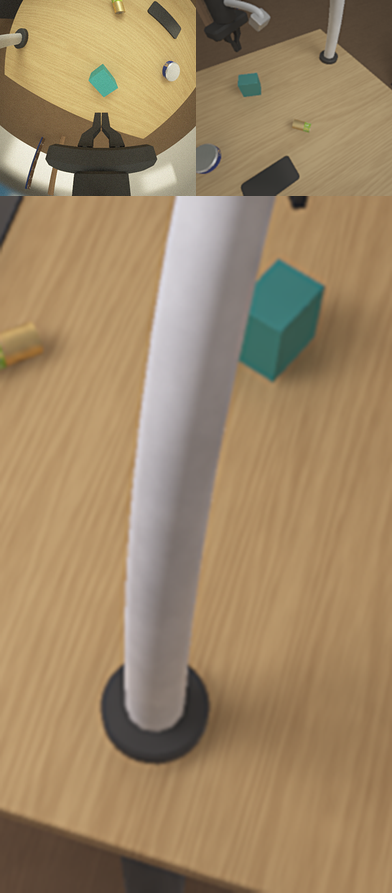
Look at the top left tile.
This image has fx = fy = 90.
Input: What's the remaining forward stroke to the battery near (118, 6)? Roughly is fine.
Output: 0.18 metres
Input: The can near (170, 70) is to the right of the end effector, true? Write 1 for yes and 0 for no.
Output: 1
Input: how much distance between gripper fingers and the block near (102, 81)
Roughly is fine.
Output: 0.13 metres
